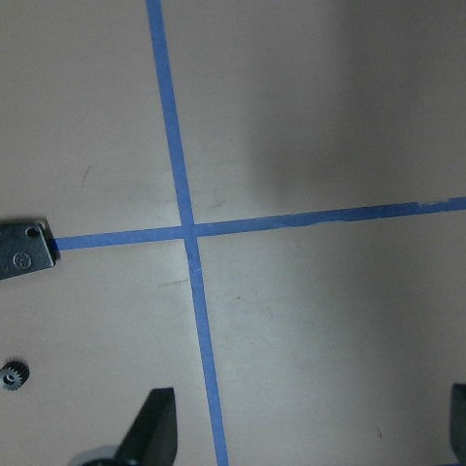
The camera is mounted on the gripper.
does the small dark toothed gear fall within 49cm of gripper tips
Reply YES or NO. YES
